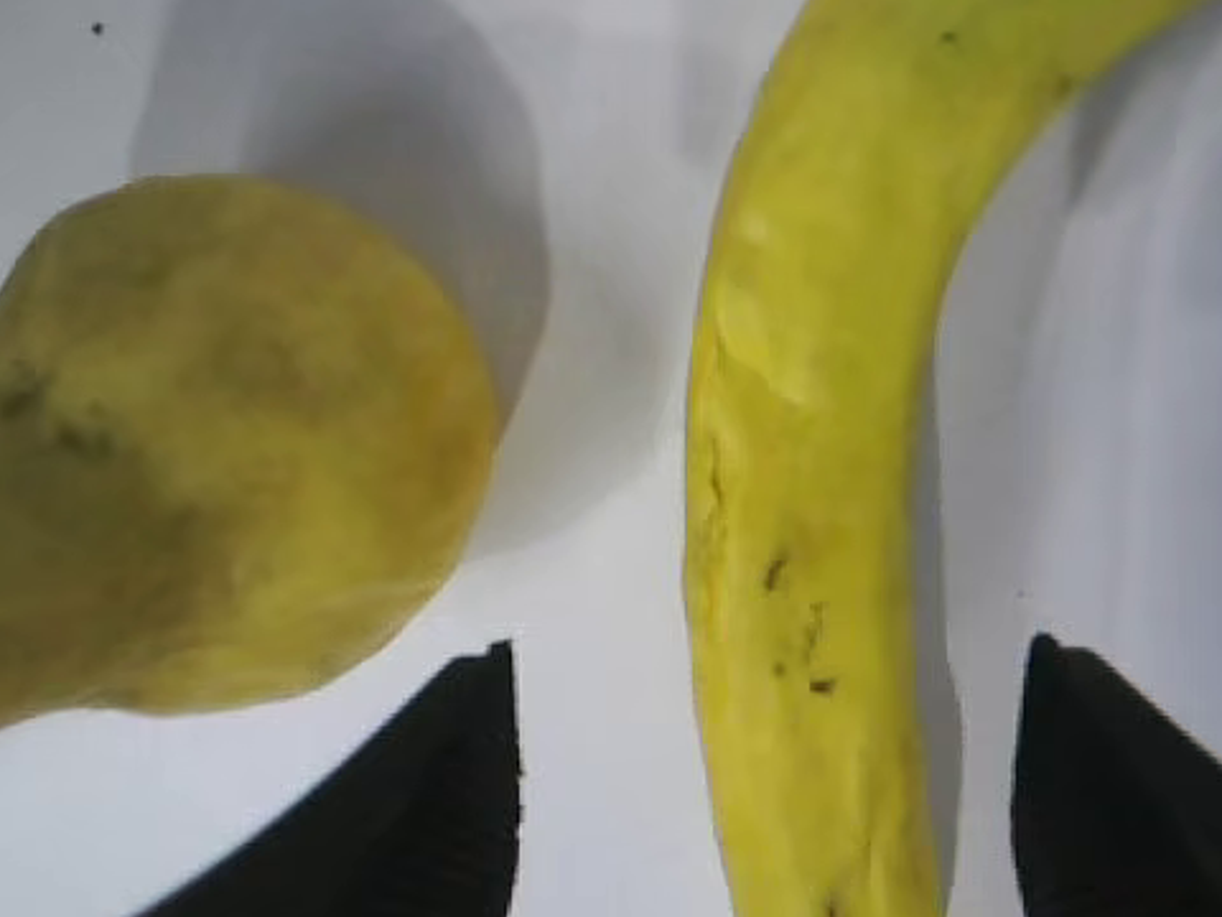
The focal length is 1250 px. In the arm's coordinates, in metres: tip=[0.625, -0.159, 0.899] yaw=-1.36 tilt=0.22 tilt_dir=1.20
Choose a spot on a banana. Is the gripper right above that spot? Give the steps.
Banana: pixel (810, 597)
Where the gripper would land: (812, 581)
Error right in the image: about 0.000 m
Error up in the image: about -0.002 m
Image right, in the arm's axes = (cos(yaw), sin(yaw)) = (cos(-1.36), sin(-1.36)) = (0.209, -0.978)
Image up, in the arm's axes = (-sin(yaw), cos(yaw)) = (0.978, 0.209)
Move = error right * image right + error up * image up = 0.000 * (0.209, -0.978) + (-0.002) * (0.978, 0.209) = (-0.002, 0.000) m
Goal = tip + move = (0.625, -0.159) + (-0.002, 0.000) = (0.623, -0.159) m
Length of the move = sqrt((-0.002)^2 + 0.000^2) = 0.002 m
Lined up (within 0.02 m)? 0.002 < 0.02, so yes
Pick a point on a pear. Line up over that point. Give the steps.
Pear: pixel (207, 492)
Where the gripper would land: (812, 581)
Error right in the image: about -0.066 m
Error up in the image: about 0.016 m
Image right, in the arm's axes = (cos(yaw), sin(yaw)) = (cos(-1.36), sin(-1.36)) = (0.209, -0.978)
Image up, in the arm's axes = (-sin(yaw), cos(yaw)) = (0.978, 0.209)
Move = error right * image right + error up * image up = -0.066 * (0.209, -0.978) + 0.016 * (0.978, 0.209) = (0.002, 0.068) m
Goal = tip + move = (0.625, -0.159) + (0.002, 0.068) = (0.627, -0.091) m
Length of the move = sqrt(0.002^2 + 0.068^2) = 0.068 m
Lined up before the move (within 0.02 m)? 0.068 >= 0.02, so no
